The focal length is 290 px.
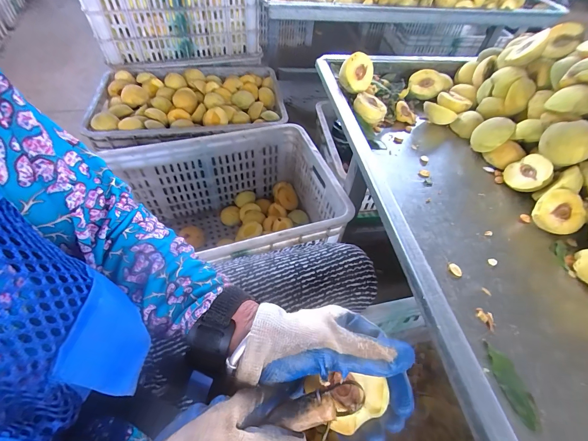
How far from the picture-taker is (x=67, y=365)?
158 millimetres

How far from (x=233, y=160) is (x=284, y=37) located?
4.238ft

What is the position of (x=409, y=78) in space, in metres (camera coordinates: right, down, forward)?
(0.266, -0.327, 0.667)

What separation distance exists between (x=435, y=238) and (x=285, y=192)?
54.7 cm

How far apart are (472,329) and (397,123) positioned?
41.4 centimetres

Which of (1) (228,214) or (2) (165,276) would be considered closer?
(2) (165,276)

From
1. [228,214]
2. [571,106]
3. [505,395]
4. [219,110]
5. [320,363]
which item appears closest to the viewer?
[320,363]

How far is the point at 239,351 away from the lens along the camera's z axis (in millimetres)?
225

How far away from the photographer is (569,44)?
0.557m

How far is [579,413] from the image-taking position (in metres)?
0.283

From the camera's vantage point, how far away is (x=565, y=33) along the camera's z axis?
0.576 metres

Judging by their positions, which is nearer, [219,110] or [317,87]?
[219,110]

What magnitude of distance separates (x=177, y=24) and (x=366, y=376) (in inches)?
42.77

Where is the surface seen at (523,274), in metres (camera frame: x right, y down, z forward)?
(0.303, 0.072, 0.382)

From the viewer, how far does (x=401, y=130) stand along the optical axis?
0.574m

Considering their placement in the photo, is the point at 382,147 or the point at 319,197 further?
the point at 319,197

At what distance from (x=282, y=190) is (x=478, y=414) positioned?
73.6 cm

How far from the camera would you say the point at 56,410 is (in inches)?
6.40

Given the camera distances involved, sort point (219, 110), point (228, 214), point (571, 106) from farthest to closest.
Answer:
point (228, 214)
point (219, 110)
point (571, 106)

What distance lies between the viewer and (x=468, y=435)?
57.2cm

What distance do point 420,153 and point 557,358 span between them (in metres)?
0.352

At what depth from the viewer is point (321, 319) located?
0.237 m

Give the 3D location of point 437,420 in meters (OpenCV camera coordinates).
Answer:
(0.290, 0.403, 0.584)
